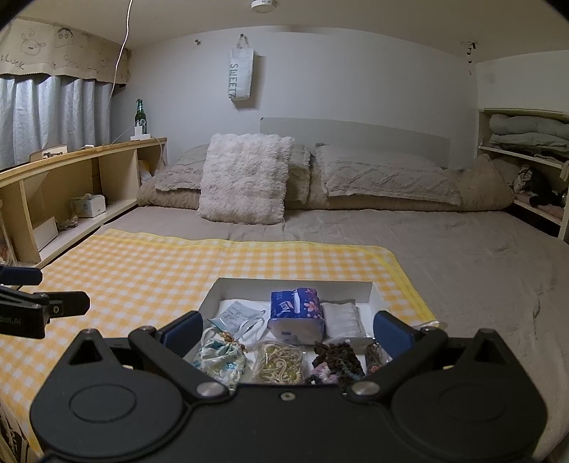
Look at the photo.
[INFO] further back: point x=386, y=131 or point x=209, y=239: Point x=386, y=131
[INFO] depth of point x=253, y=417: 47 millimeters
[INFO] point-to-point distance point x=253, y=417–point x=235, y=237: 829 millimeters
[INFO] viewer distance to point x=98, y=164: 1047 millimeters
[INFO] point x=313, y=329 camera distance: 395 millimeters
[INFO] point x=98, y=164 to point x=306, y=181 dist: 1068 millimeters
[INFO] Euclidean point x=209, y=239–point x=386, y=131: 1161 millimeters
[INFO] point x=306, y=181 depth value: 1135 millimeters
